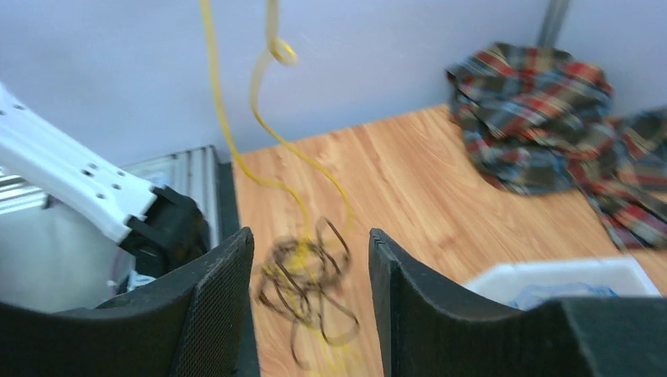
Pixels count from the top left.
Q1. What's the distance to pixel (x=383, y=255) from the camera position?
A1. Around 11.7 centimetres.

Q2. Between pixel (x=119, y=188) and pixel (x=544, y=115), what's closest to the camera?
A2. Pixel (x=119, y=188).

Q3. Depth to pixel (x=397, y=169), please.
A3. Around 62.9 centimetres.

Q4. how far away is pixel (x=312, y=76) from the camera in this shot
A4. Around 69.2 centimetres.

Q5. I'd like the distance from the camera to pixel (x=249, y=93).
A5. Around 68.1 centimetres.

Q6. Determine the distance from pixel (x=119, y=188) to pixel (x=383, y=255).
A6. Around 36.2 centimetres.

